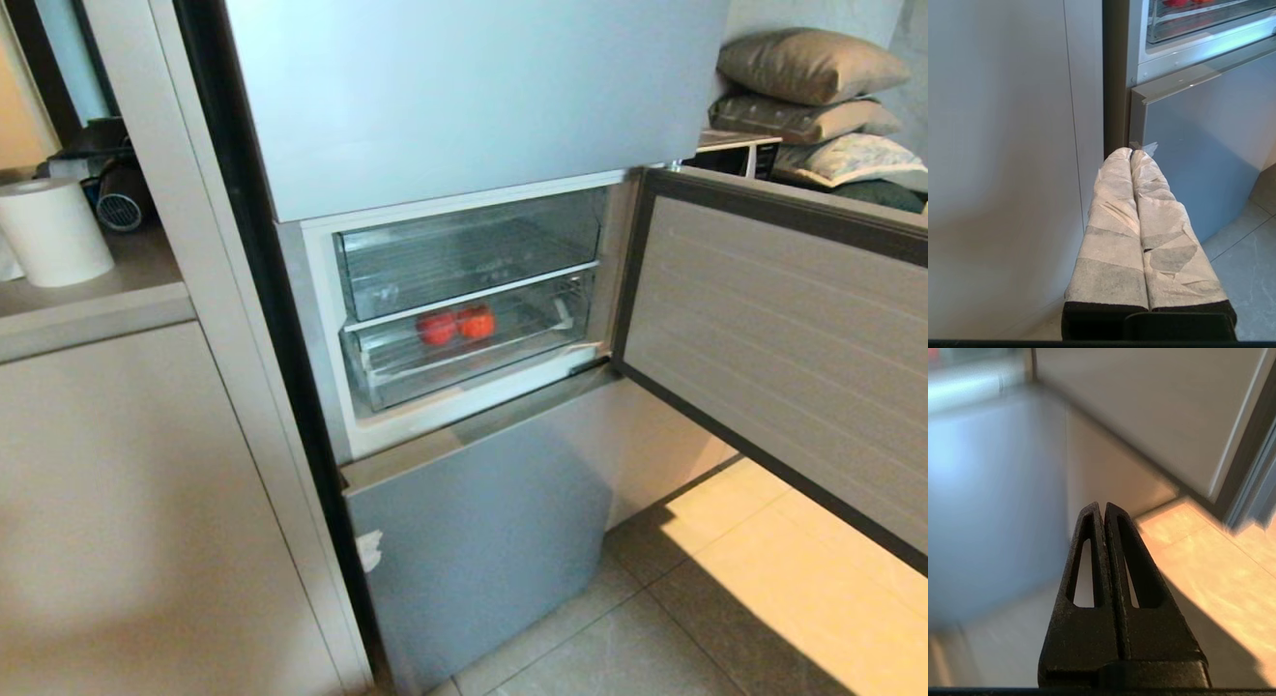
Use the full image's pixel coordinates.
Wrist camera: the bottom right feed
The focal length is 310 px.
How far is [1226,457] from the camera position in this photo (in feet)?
1.236

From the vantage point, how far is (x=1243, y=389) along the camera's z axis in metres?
0.325

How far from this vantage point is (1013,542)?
3.334 ft

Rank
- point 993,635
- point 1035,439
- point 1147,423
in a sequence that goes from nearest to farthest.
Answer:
point 1147,423 < point 1035,439 < point 993,635

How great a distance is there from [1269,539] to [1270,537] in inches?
0.66

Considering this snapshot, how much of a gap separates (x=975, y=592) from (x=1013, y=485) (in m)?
0.444

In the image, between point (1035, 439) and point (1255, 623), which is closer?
point (1035, 439)

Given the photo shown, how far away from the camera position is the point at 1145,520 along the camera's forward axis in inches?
63.36

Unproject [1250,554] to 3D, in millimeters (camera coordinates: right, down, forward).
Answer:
(683, 149, 1513)

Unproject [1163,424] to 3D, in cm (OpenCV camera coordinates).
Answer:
(8.3, -13.5, 44.3)

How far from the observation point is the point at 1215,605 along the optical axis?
1.311 m

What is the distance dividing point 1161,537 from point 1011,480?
88.6 cm

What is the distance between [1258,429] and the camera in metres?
0.329

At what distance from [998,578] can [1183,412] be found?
90.0 centimetres

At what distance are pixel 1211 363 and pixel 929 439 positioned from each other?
58.4cm

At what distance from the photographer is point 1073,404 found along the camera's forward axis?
2.104ft

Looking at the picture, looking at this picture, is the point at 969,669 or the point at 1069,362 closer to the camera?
the point at 1069,362

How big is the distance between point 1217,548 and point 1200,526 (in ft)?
0.465

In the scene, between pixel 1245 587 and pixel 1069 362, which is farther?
pixel 1245 587

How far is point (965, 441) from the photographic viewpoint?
0.710 m

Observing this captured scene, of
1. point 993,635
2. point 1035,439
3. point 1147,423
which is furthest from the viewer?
point 993,635

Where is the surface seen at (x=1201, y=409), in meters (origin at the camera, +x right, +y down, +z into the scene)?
(0.115, -0.132, 0.379)

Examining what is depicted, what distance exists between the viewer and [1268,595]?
1367 millimetres
